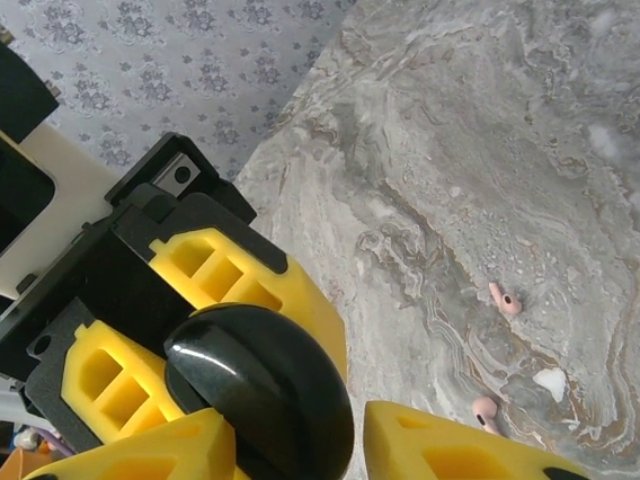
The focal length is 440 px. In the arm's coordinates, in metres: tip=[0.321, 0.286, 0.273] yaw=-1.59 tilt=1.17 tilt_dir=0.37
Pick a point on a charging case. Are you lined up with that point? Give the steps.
Charging case: pixel (265, 403)
Where the gripper would land if lowered vertically: (299, 423)
Offset right in the image ≈ 0.006 m, ignoring height (the point only appears left of the landing spot because of the viewpoint)
Offset up in the image ≈ 0.000 m
Image right, in the arm's axes = (cos(yaw), sin(yaw)) = (cos(-1.59), sin(-1.59)) = (-0.019, -1.000)
Image up, in the arm's axes = (-sin(yaw), cos(yaw)) = (1.000, -0.019)
Move = offset right × image right + offset up × image up = 0.006 × (-0.019, -1.000) + 0.000 × (1.000, -0.019) = (0.000, -0.006) m
Goal = tip + move = (0.321, 0.286) + (0.000, -0.006) = (0.321, 0.280) m
Length of the move = √(0.000² + (-0.006)²) = 0.006 m
Lined up (within 0.02 m)? 0.006 < 0.02, so yes
